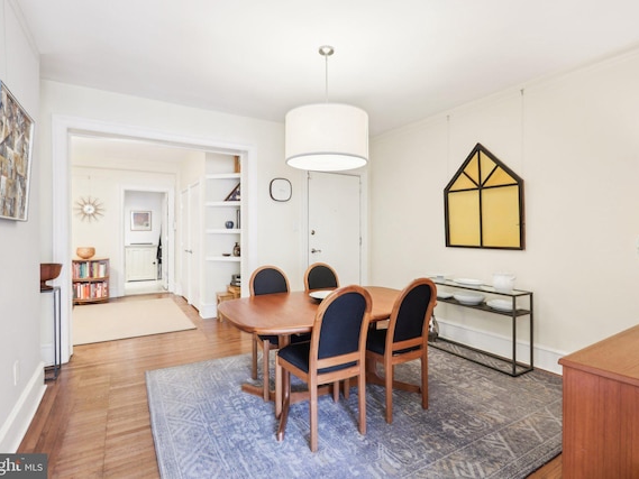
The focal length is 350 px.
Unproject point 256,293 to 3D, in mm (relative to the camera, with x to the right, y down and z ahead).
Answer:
(-540, 466, 3042)

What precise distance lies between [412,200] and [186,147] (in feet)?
8.84

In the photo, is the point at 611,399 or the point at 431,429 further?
the point at 431,429

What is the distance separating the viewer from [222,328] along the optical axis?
441 centimetres

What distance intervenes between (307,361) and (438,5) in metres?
2.23

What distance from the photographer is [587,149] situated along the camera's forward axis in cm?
270

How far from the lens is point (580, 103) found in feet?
8.96

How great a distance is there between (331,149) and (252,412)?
180 cm

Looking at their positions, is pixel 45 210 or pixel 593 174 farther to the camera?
pixel 45 210

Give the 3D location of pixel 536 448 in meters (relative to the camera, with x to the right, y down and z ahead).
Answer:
(1.18, 1.14, 1.88)

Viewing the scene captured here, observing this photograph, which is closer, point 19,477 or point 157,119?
point 19,477

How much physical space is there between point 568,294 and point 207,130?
3.84 metres

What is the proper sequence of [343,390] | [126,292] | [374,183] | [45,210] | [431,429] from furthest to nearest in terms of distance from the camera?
[126,292] → [374,183] → [45,210] → [343,390] → [431,429]

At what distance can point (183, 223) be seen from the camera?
634 cm

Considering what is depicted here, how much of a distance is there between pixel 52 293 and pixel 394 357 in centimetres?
310

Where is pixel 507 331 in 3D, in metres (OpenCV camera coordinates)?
(1.78, 0.87, 3.28)

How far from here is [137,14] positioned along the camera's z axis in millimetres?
2197

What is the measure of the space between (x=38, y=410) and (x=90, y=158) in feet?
16.5

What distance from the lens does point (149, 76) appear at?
10.1 feet

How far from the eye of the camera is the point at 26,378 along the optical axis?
2.32 m

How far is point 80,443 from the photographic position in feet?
6.61

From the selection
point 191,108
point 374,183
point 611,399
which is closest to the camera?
point 611,399

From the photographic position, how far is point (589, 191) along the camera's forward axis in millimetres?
2703
